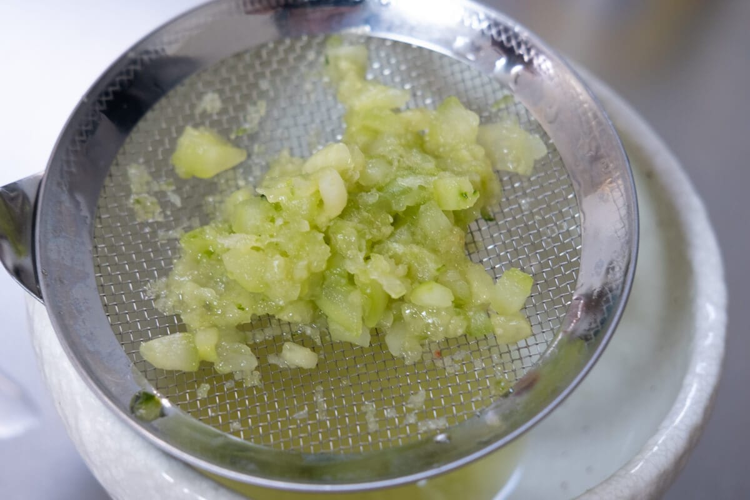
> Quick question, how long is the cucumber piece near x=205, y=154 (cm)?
Approximately 1.1 centimetres
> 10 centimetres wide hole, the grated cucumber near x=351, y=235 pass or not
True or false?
True
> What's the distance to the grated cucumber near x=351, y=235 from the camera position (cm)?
Approximately 12.5 centimetres
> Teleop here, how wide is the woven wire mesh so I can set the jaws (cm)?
Approximately 6.8 centimetres
